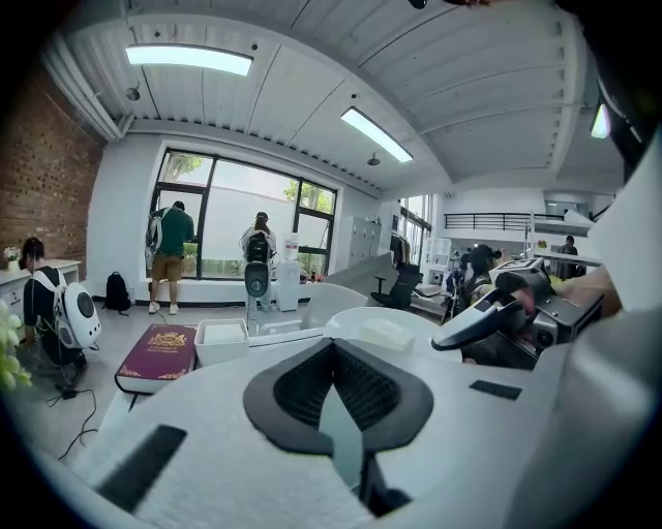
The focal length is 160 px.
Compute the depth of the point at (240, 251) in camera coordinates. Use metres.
2.604 metres
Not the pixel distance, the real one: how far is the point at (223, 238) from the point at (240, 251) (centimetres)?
37.9 centimetres
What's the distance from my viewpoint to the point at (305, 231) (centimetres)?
333.3 centimetres
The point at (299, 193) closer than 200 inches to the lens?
Yes
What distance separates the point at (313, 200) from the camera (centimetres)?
332.2 centimetres
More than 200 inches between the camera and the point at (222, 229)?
No
